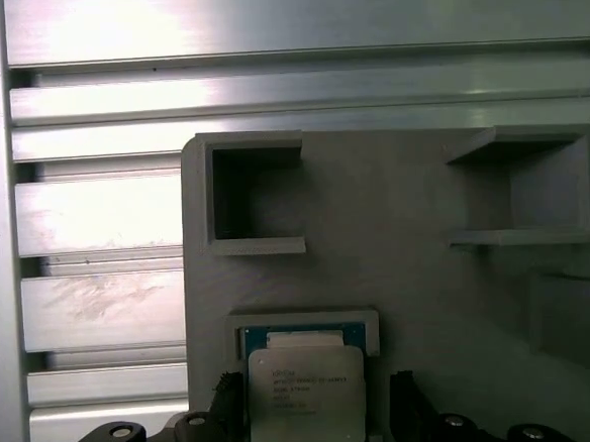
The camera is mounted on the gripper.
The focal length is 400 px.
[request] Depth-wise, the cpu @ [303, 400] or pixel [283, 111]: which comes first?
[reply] the cpu @ [303, 400]
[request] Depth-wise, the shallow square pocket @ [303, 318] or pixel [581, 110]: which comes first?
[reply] the shallow square pocket @ [303, 318]
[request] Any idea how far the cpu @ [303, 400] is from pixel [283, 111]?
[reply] 11.5 centimetres
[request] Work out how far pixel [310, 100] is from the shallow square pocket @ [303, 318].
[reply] 9.0 centimetres
